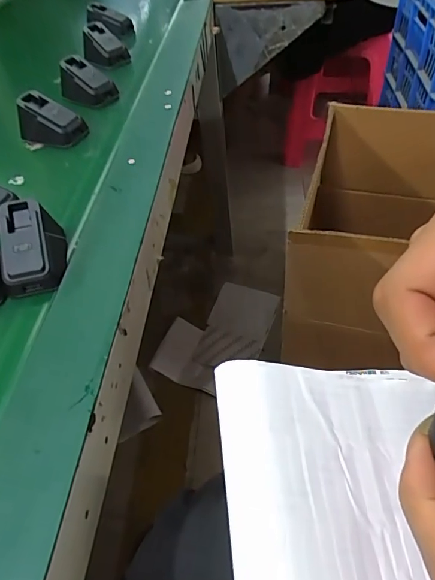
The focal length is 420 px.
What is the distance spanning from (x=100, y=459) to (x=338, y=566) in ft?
0.459

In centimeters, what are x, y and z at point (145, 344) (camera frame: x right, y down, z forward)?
(-18.5, 14.2, 108.6)

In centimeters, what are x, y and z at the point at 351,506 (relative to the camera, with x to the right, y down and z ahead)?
(7.0, 11.3, 21.9)

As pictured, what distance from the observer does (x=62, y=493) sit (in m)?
0.211

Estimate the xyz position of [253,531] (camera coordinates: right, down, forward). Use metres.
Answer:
(0.017, 0.113, 0.196)

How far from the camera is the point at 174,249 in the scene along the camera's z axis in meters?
1.261

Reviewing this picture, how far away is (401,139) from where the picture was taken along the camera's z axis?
2.497 feet

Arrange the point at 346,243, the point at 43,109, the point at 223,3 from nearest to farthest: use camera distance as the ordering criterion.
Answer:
the point at 43,109, the point at 346,243, the point at 223,3

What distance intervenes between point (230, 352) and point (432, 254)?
0.998 m

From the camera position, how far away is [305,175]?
163.0 centimetres

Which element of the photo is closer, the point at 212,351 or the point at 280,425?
the point at 280,425

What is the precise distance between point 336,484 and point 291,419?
0.040 metres

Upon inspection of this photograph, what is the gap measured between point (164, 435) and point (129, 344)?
748 mm

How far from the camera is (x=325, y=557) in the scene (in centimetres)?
19.6

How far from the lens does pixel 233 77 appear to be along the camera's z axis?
85.8cm

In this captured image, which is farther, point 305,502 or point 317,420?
point 317,420

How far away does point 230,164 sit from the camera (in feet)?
5.020

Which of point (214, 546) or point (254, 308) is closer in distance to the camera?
point (214, 546)

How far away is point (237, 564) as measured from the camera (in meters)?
0.188

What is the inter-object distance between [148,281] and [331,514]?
21.2 cm

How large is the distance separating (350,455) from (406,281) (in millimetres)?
142

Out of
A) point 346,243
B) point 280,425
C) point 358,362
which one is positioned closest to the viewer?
point 280,425

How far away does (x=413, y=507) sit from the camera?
12.4cm
